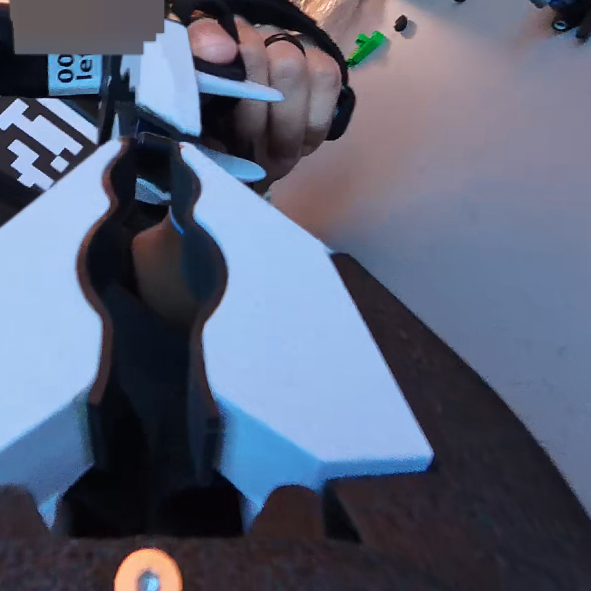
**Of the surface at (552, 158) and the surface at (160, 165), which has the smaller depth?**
the surface at (160, 165)

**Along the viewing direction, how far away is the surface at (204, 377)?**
75 mm

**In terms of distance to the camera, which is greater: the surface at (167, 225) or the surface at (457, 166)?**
the surface at (167, 225)

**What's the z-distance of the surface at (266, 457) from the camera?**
72 mm

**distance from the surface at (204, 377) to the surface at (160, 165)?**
91 mm

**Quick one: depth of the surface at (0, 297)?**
78 mm

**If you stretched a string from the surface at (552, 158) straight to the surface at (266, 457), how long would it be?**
207 mm

